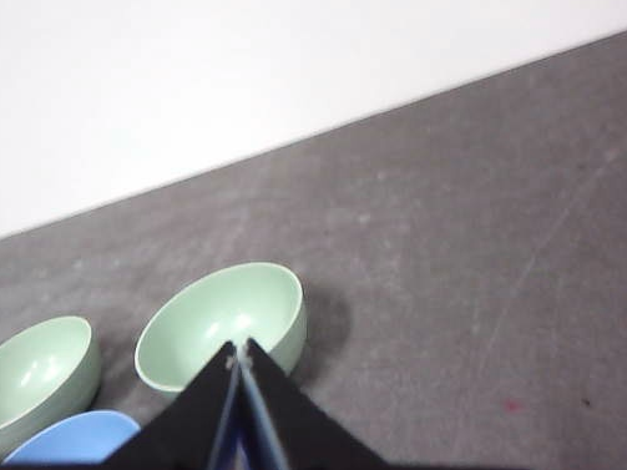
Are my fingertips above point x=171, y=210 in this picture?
no
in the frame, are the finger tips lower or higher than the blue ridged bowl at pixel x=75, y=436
higher
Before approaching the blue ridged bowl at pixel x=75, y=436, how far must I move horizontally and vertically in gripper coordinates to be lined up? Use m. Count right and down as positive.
[-0.114, 0.193]
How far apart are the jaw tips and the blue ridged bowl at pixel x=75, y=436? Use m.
0.302
